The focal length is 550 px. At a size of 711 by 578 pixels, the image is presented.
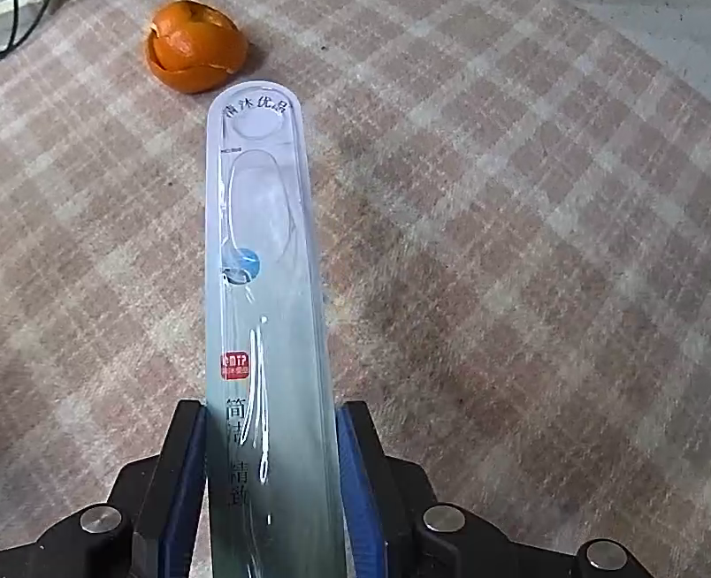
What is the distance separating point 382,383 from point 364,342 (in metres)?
0.016

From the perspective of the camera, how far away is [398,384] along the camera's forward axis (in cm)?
18.3

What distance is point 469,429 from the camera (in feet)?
0.580

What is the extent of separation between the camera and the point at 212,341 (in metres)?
0.121

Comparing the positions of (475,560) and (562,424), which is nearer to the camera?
(475,560)

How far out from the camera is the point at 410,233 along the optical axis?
0.209 metres

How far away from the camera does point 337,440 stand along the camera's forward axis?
0.368 ft

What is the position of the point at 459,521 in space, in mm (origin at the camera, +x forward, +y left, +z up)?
(77, -17, -35)

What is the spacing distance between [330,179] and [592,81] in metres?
0.151

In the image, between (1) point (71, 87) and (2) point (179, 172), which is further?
(1) point (71, 87)

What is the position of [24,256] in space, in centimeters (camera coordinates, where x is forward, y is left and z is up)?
(20.0, 13.9, 1.3)

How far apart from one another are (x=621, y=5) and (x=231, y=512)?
366mm

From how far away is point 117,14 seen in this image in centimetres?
26.3

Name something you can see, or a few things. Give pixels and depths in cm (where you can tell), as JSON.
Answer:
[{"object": "orange peel", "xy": [195, 48], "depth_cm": 21.5}, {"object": "long clear toothbrush package", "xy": [262, 255]}]

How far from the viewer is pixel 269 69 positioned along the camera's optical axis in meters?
0.246

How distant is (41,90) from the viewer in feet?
0.798

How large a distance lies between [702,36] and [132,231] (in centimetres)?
37.7

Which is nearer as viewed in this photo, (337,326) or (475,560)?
(475,560)
